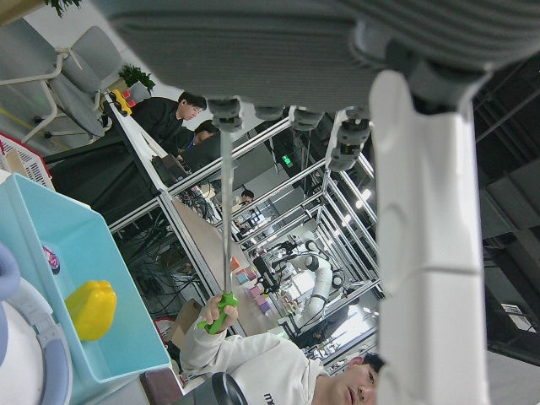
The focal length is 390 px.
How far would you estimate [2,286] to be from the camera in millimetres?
381

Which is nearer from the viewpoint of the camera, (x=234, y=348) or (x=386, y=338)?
(x=386, y=338)

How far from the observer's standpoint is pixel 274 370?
1245 millimetres

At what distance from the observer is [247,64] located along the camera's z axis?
8.8 cm

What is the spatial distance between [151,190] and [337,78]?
217.8cm

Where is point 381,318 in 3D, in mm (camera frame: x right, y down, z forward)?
(26, 28, 92)

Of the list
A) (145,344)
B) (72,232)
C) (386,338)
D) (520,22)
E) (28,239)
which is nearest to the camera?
(520,22)

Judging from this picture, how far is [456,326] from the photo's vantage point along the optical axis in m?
0.071

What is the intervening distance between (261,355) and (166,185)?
1.354m

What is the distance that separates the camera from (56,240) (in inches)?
27.87

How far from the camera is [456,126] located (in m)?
0.075

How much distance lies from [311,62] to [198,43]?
25 millimetres

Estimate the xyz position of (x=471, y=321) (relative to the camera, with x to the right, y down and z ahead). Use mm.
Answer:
(37, 22, 72)

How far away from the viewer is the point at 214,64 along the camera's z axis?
0.089 meters

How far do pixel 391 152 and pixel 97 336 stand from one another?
2.112 ft

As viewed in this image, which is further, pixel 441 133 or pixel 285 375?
pixel 285 375

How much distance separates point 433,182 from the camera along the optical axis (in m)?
0.075

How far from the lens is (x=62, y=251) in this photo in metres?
0.715

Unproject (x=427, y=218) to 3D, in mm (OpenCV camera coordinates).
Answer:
(30, 3, 75)

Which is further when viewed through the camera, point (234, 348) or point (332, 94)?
point (234, 348)

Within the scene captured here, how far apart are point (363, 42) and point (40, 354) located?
511 millimetres

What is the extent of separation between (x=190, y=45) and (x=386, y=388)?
0.087m

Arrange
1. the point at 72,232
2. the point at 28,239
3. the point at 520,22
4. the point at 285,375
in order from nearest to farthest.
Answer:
1. the point at 520,22
2. the point at 28,239
3. the point at 72,232
4. the point at 285,375
